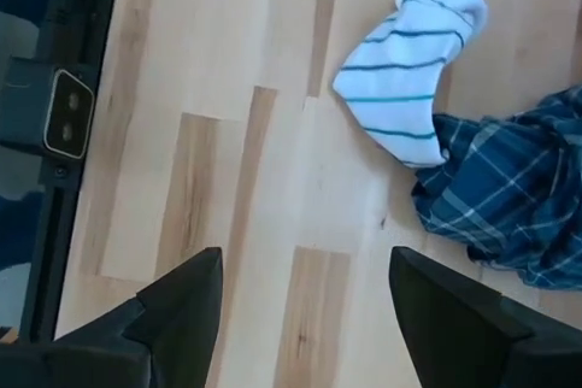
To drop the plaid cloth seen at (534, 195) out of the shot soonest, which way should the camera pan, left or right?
Left

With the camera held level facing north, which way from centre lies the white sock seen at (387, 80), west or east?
East

